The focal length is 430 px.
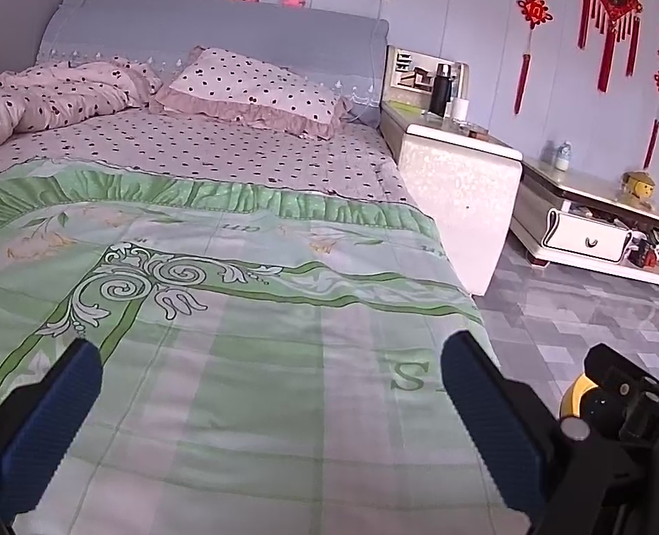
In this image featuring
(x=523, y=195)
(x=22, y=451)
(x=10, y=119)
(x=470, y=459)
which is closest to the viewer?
(x=22, y=451)

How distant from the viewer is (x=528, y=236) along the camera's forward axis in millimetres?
2179

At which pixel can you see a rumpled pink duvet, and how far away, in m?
(56, 97), 1.209 m

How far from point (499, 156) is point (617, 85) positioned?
6.032 ft

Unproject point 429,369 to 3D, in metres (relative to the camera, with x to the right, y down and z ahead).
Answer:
(0.116, 0.118, 0.470)

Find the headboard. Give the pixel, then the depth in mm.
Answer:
[215, 28], 1897 mm

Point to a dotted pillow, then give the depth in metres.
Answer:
(250, 90), 1.662 metres

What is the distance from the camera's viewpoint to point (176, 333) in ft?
1.497

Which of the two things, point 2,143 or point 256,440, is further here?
point 2,143

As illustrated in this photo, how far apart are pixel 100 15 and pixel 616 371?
2.670m

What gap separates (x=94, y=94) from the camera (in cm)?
139.0

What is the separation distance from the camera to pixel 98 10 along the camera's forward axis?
6.128 feet

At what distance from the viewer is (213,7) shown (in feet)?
6.321

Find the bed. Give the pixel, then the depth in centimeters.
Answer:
(202,373), 40.8 centimeters

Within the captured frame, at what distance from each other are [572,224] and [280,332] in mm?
2004

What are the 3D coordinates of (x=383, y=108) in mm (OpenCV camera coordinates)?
(278, -768, 1973)

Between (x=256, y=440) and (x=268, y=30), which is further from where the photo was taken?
(x=268, y=30)

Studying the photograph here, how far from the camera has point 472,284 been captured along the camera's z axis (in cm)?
156.6

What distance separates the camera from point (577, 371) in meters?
1.312

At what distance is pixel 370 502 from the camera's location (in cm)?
30.7

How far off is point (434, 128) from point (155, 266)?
1156 mm
